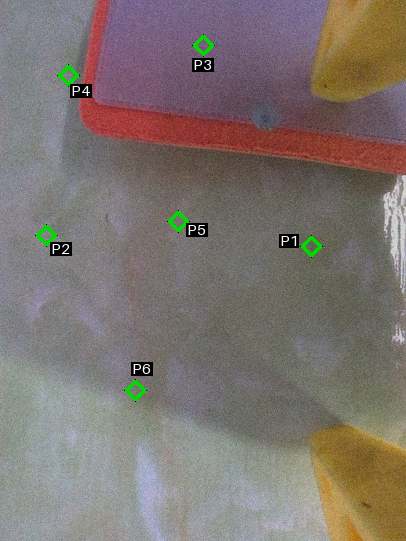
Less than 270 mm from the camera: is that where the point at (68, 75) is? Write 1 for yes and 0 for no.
1
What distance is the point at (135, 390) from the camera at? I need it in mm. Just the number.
96
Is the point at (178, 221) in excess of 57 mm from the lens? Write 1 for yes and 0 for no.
1
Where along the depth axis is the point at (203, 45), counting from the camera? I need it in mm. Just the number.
103
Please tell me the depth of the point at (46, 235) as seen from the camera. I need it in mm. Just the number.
102
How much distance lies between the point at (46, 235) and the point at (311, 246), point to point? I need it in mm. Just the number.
82
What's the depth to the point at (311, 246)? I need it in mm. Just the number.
103
